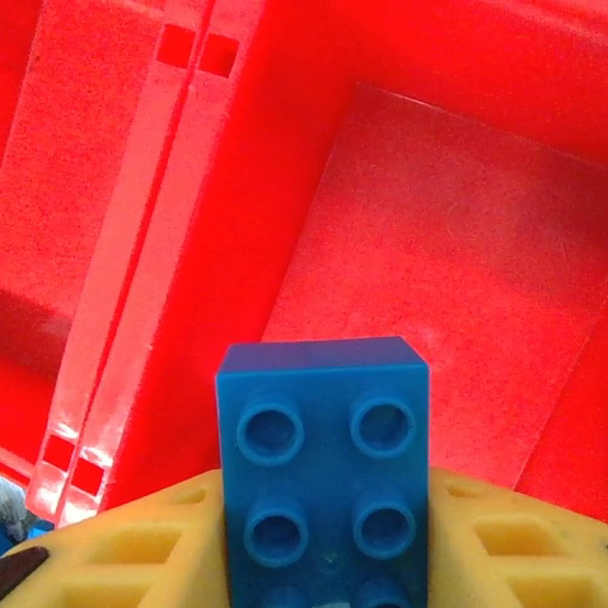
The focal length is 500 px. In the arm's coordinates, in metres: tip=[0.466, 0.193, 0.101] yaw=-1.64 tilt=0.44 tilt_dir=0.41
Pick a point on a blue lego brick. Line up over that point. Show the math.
Blue lego brick: pixel (323, 469)
Spot straight below the gripper: (327, 493)
Gap right in the image: about 0.003 m
Gap up in the image: about 0.012 m
Image right, in the arm's axes = (cos(yaw), sin(yaw)) = (cos(-1.64), sin(-1.64)) = (-0.069, -0.998)
Image up, in the arm's axes = (-sin(yaw), cos(yaw)) = (0.998, -0.069)
Move = gap right * image right + gap up * image up = 0.003 * (-0.069, -0.998) + 0.012 * (0.998, -0.069) = (0.012, -0.004) m
New position = tip + move = (0.466, 0.193) + (0.012, -0.004) = (0.478, 0.189) m
Distance to move = sqrt(0.012^2 + (-0.004)^2) = 0.013 m
Lined up before moving (within 0.02 m)? 0.013 < 0.02, so yes
